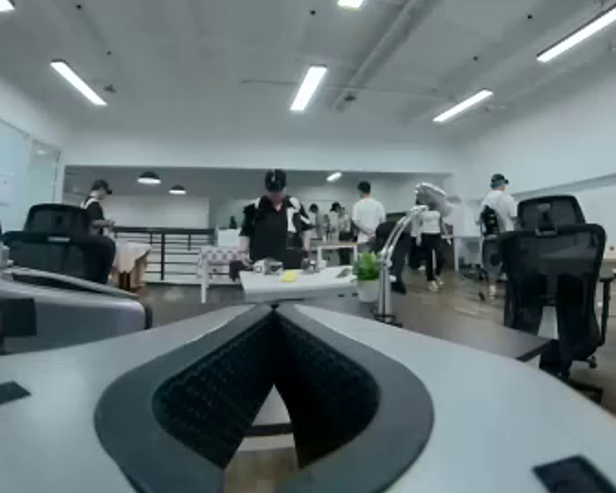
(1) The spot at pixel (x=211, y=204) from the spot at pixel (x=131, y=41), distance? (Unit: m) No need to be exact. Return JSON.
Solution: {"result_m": 3.07}
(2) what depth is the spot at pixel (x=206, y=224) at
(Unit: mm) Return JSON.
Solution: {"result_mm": 4915}
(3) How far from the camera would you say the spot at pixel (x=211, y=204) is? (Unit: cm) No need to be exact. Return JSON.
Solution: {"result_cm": 491}
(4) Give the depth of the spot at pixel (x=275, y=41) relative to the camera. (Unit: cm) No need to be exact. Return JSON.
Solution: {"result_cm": 302}
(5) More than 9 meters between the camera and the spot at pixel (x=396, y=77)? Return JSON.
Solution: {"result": false}
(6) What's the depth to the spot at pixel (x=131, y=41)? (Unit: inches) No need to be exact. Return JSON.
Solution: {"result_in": 105}
